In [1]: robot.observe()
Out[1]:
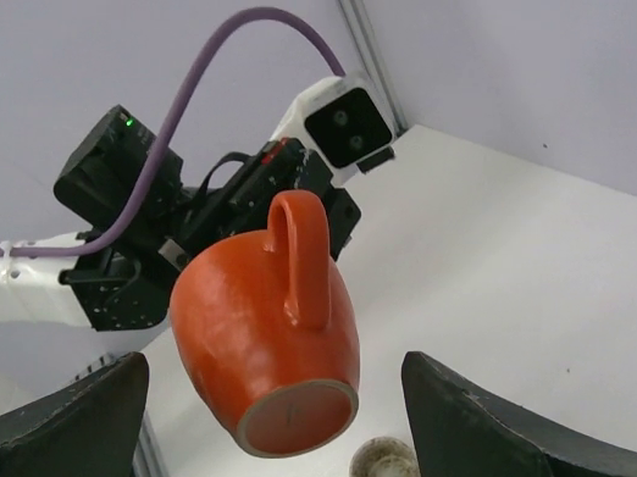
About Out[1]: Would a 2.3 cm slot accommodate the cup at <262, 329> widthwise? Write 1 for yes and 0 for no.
0

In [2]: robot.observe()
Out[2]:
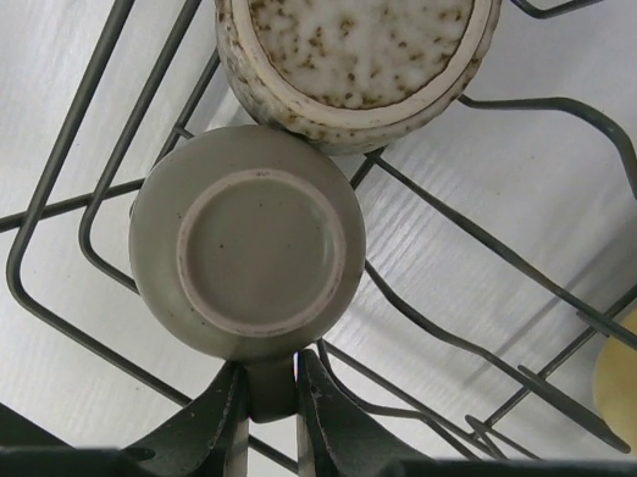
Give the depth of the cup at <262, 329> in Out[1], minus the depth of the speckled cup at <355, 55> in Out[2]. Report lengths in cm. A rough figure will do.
2 cm

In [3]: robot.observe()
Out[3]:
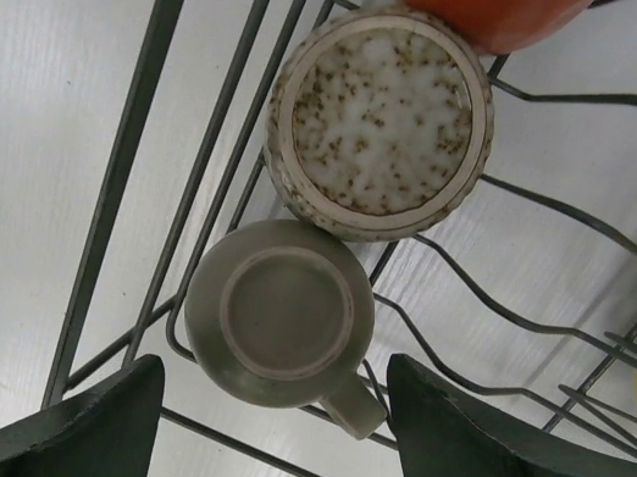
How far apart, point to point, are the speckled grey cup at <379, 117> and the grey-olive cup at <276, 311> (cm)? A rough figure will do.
7 cm

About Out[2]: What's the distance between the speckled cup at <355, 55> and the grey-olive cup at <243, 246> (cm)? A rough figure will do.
5 cm

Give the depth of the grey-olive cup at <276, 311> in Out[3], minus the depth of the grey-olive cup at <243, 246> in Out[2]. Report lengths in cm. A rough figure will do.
3 cm

